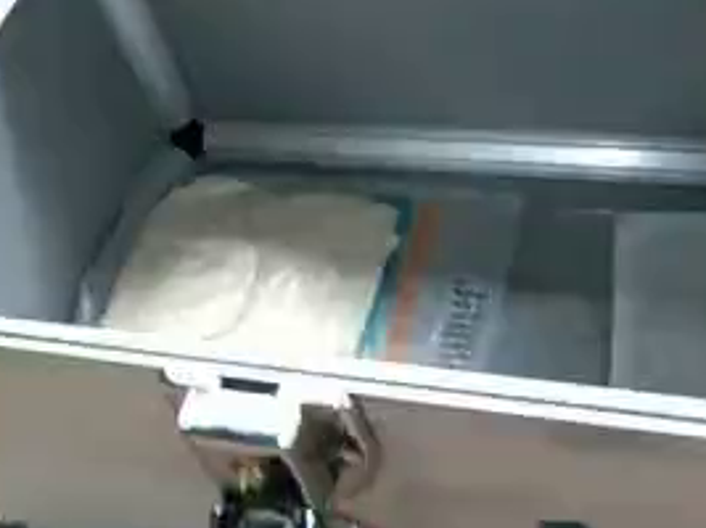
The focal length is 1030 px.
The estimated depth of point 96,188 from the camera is 0.315 meters.
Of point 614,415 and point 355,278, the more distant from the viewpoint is point 355,278.
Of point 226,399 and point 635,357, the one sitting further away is point 635,357.
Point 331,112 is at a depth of 0.334 meters.
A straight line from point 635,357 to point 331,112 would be 0.126 meters long.
